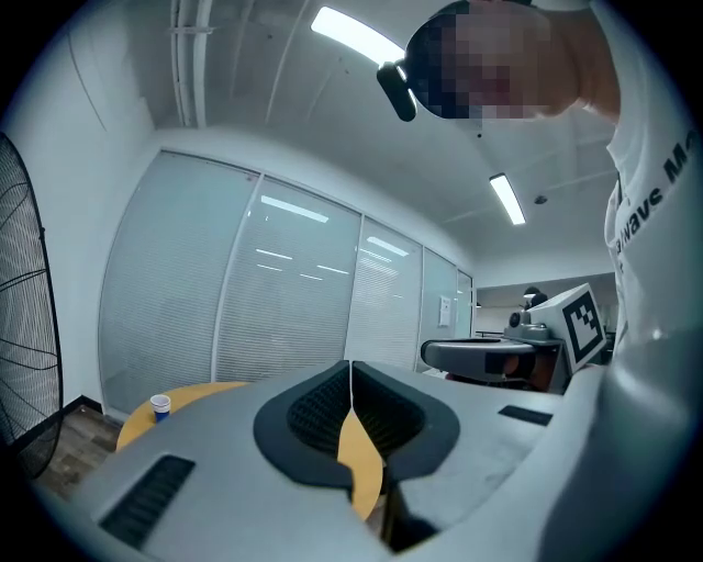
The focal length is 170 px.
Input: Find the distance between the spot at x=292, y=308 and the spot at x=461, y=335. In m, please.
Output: 3.153
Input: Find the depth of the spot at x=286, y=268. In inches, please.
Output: 53.2
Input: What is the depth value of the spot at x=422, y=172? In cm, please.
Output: 220.4
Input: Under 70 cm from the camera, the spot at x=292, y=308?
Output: Nope
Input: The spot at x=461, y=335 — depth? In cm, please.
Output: 282.1
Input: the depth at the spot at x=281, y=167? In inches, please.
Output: 54.4
